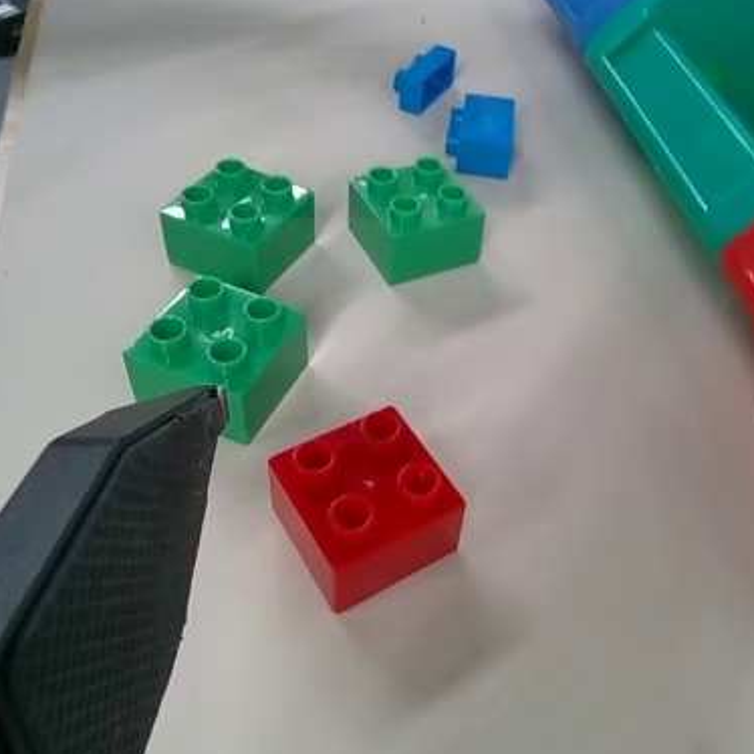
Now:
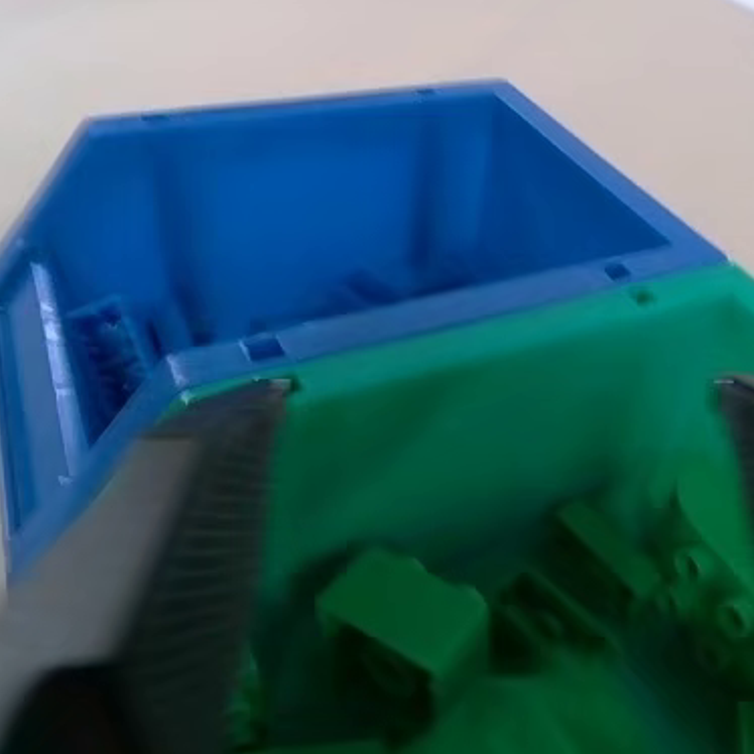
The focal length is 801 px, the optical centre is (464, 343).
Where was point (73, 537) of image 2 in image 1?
on the gripper
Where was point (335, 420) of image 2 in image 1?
out of view
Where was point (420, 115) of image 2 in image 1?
out of view
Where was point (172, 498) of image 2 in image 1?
on the gripper
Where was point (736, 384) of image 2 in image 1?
on the gripper
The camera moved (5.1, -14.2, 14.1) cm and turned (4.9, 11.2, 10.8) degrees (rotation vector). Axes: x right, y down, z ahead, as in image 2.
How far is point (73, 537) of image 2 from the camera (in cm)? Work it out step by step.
Same point in image 1: it moves with the camera, so can't triangulate
Depth ≈ 6.3 cm
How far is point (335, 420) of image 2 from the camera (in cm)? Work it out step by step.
Same point in image 1: out of view, so can't triangulate
Depth ≈ 16.2 cm
